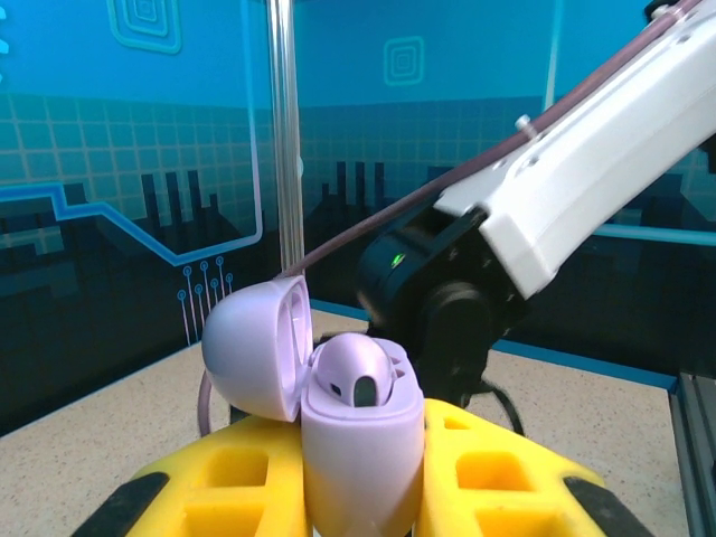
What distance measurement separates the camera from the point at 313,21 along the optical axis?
0.82 m

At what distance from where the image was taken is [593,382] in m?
0.63

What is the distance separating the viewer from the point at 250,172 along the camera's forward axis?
2.812 feet

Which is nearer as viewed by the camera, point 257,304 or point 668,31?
point 257,304

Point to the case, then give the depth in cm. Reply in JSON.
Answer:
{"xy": [360, 449], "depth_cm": 6.3}

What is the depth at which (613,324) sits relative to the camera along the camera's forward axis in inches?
26.91

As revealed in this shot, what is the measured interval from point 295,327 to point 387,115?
0.77 m

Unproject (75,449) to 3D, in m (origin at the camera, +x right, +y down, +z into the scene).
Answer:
(-0.332, 0.213, 0.506)

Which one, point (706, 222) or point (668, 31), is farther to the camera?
point (706, 222)

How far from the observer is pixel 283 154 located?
2.968 feet

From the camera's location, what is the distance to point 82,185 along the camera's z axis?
1.952ft

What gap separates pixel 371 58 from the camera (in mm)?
782

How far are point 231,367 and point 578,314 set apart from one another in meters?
0.75

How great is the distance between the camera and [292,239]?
95.5 centimetres

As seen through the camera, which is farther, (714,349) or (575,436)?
(714,349)

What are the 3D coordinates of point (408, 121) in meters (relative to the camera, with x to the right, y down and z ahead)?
(0.091, -0.262, 0.777)

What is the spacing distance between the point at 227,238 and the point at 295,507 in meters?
0.81

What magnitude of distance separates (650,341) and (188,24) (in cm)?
88.4
